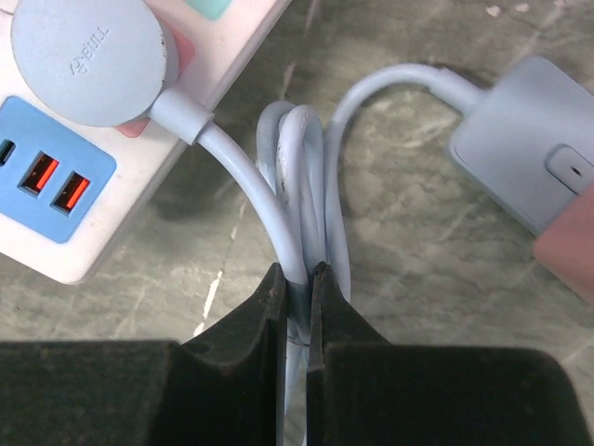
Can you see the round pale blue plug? Yes.
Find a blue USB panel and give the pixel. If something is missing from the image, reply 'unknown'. (x=35, y=177)
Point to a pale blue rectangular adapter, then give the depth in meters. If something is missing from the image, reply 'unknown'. (x=522, y=141), 0.142 m
